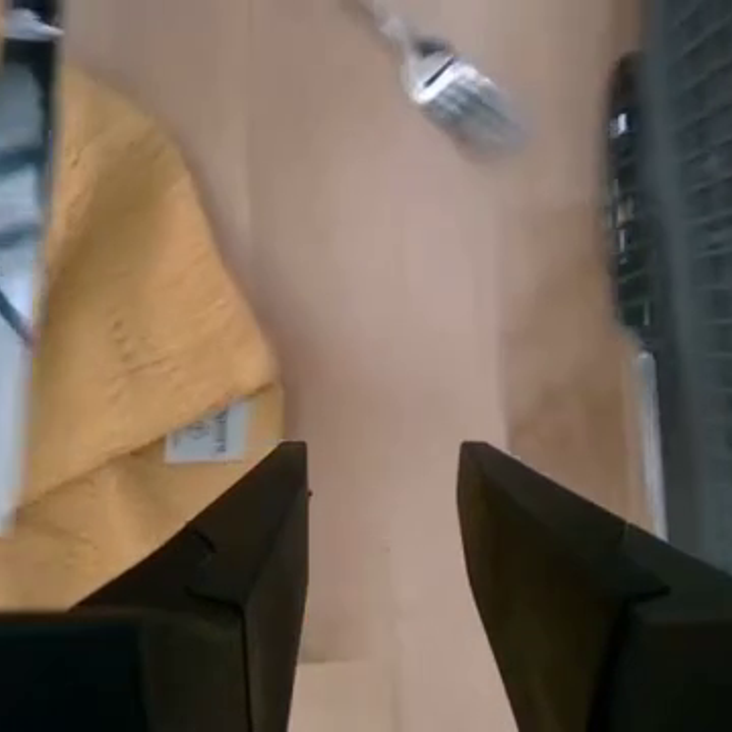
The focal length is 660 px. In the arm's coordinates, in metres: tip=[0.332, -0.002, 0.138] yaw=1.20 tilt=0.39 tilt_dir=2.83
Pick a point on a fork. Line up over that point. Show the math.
Fork: at (458, 86)
Where the gripper would land: (359, 422)
Gap right in the picture ≈ 0.037 m
Gap up in the picture ≈ 0.128 m
Picture right, in the arm's axes = (cos(yaw), sin(yaw)) = (cos(1.20), sin(1.20)) = (0.362, 0.932)
Picture up, in the arm's axes = (-sin(yaw), cos(yaw)) = (-0.932, 0.362)
Move = gap right × picture right + gap up × picture up = 0.037 × (0.362, 0.932) + 0.128 × (-0.932, 0.362) = (-0.106, 0.081) m
Target = tip + move = (0.332, -0.002) + (-0.106, 0.081) = (0.226, 0.079) m
Distance to move = √((-0.106)² + 0.081²) = 0.133 m
Lined up to begin with (within 0.02 m)? 0.133 ≥ 0.02, so no
